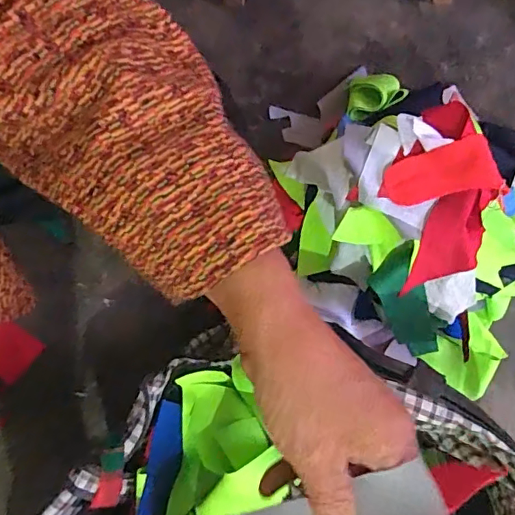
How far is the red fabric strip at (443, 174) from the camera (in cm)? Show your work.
Endpoints: (380, 195), (493, 158)
True size ~ 13.6 cm
Size in pixels = sqrt((493 - 380)**2 + (195 - 158)**2) = 119 px
Focal length ~ 520 px
Distance = focal length * true size / size in pixels = 520 * 13.6 / 119 = 59.4 cm
